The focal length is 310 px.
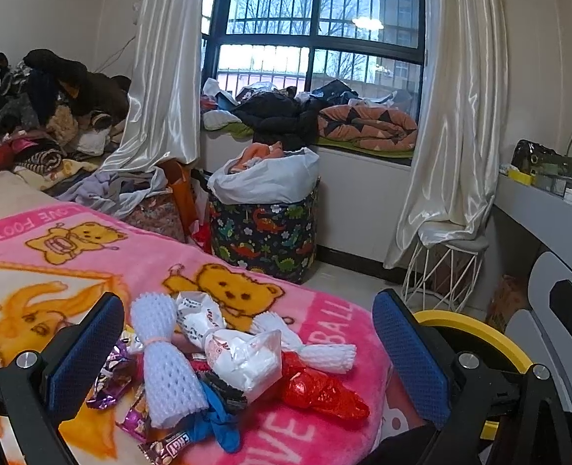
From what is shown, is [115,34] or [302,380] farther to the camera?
[115,34]

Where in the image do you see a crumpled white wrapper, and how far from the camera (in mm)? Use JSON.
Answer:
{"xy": [245, 357], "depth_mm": 259}

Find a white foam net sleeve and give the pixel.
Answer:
[166,370]

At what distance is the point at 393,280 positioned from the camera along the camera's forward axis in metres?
1.622

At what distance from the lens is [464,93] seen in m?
1.076

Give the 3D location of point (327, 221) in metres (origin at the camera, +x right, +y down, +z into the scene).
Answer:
(0.233, -0.061, 1.688)

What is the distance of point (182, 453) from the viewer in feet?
0.692

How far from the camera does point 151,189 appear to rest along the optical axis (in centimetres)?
137.6

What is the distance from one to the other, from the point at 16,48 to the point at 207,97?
5.122 ft

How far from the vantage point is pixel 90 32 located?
1778 mm

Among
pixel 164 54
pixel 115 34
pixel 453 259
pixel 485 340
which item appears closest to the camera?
pixel 485 340

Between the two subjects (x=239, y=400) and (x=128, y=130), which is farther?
(x=128, y=130)

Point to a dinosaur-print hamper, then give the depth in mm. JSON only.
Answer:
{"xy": [265, 231], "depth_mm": 1304}

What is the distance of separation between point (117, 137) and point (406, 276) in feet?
5.874

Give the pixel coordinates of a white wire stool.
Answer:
(443, 275)

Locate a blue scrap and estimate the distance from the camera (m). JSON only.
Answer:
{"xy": [218, 424], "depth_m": 0.225}

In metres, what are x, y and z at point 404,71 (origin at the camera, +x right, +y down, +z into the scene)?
(0.928, -1.171, 1.934)

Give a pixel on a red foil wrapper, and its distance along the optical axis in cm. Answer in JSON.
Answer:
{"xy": [324, 397], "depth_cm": 28.2}

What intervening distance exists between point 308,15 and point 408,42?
83.2 cm

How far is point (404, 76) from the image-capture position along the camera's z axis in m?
1.951

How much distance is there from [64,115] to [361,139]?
1587 millimetres

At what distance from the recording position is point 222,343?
0.912ft

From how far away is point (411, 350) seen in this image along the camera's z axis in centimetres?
8.8
